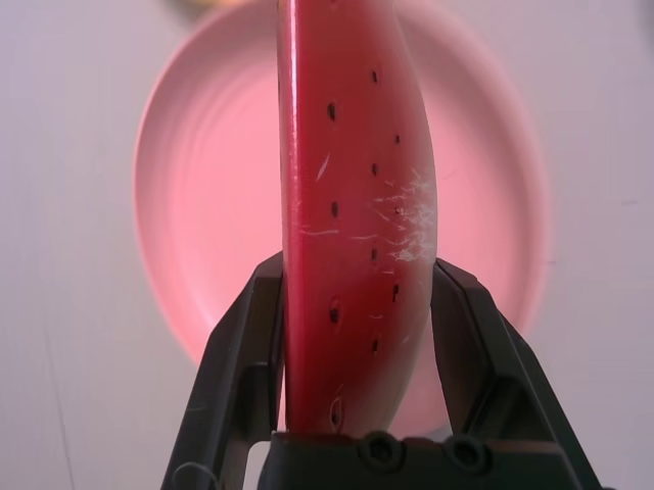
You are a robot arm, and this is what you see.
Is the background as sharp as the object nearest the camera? No, the background is blurrier than the nearest object.
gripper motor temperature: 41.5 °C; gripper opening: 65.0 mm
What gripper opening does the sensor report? 65.0 mm
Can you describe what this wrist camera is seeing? A black two-fingered gripper is holding a red, watermelon-like wedge with dark seed marks and pale scratches on its surface. Behind it is a round pink plate or dish on a whitish surface. A small part of a yellowish object shows at the top edge.
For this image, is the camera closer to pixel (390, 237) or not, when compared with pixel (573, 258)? yep
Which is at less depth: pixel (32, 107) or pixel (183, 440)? pixel (183, 440)
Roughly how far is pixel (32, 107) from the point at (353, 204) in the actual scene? 29.8 centimeters
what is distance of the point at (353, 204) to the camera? 8.4 centimeters
